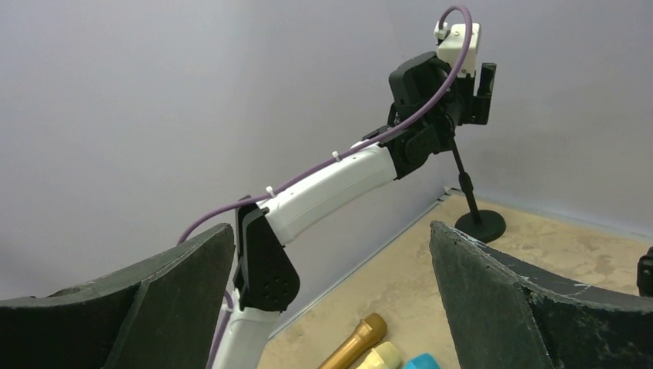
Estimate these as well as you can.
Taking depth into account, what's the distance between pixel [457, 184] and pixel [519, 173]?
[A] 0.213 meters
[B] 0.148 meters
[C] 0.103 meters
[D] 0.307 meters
A

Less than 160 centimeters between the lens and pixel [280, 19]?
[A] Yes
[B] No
A

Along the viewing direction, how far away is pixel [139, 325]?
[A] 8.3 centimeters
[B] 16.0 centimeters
A

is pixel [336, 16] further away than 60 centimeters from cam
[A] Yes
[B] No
A

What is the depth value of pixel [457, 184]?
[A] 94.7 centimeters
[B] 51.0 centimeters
A

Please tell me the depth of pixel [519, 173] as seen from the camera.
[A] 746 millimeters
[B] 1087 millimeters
A

